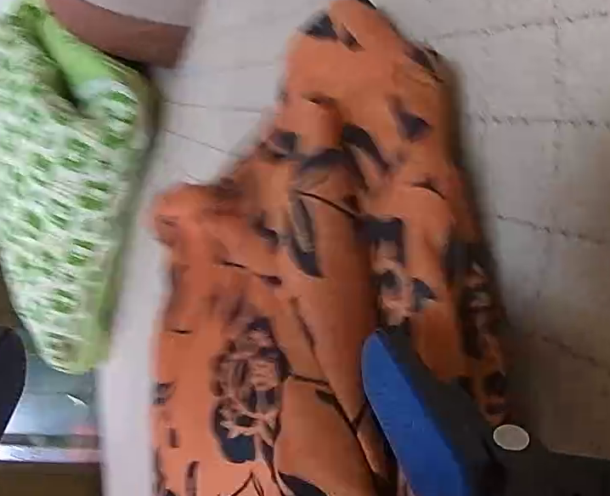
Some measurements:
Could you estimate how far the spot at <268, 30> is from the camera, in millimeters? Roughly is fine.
336 mm
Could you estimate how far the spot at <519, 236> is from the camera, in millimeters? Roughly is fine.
157 mm
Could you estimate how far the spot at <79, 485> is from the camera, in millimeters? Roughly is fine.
1053 mm
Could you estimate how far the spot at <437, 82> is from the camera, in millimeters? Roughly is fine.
180 mm
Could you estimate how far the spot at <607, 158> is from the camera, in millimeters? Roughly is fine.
128 mm
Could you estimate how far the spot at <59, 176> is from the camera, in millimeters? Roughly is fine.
572 mm
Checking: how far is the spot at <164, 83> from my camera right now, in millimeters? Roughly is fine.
592 mm
